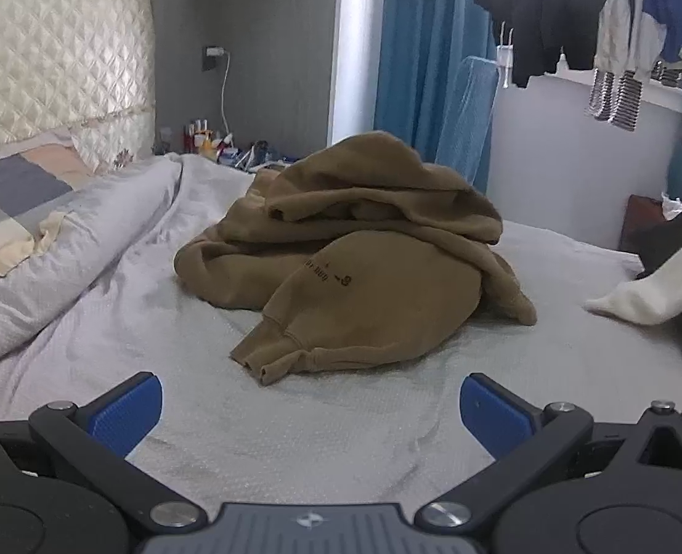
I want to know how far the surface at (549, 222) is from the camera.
About 2628mm.
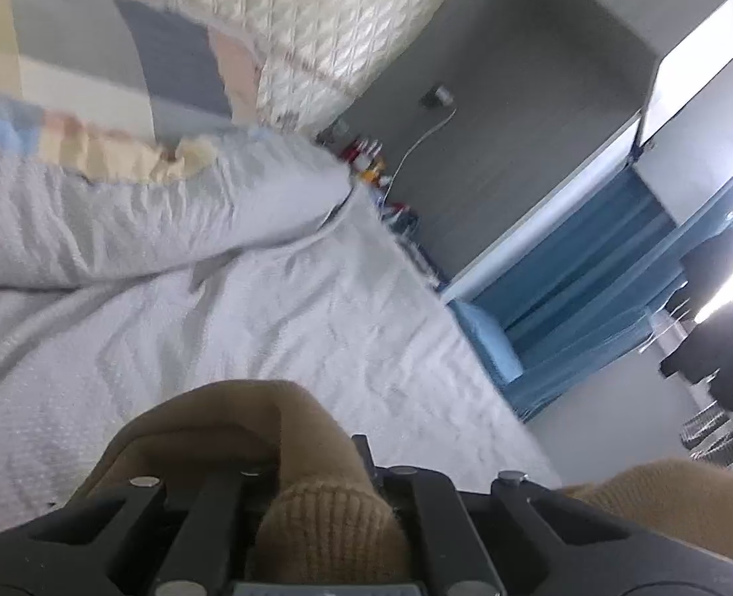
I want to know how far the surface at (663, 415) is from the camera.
About 2181mm.
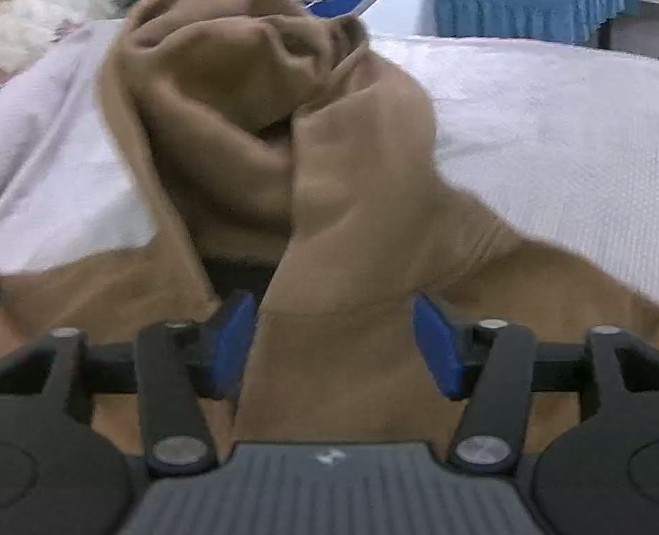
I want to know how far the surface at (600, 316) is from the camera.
About 263mm.
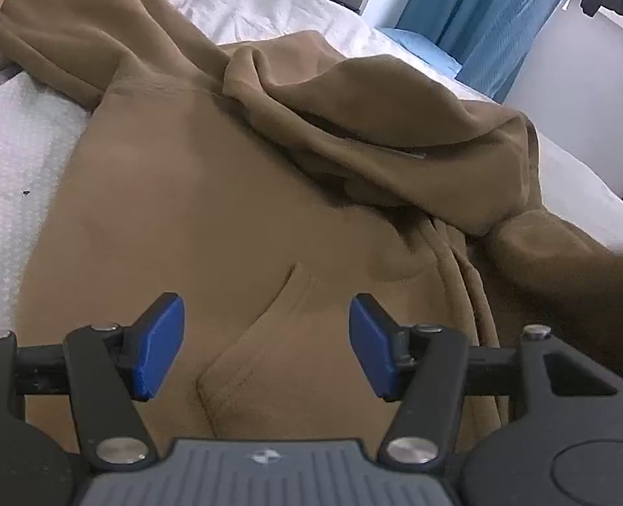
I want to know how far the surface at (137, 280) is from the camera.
About 285mm.
